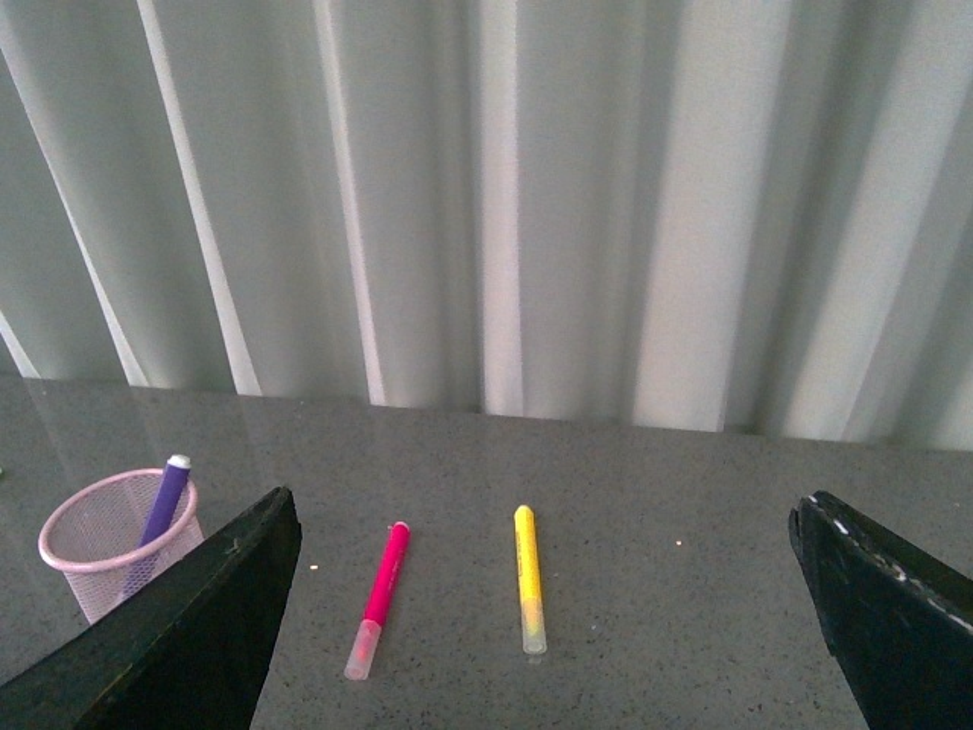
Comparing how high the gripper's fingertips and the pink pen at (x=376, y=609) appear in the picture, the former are higher.
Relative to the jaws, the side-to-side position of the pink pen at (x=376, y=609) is 3.4 in to the left.
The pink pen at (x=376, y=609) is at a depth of 16.8 in.
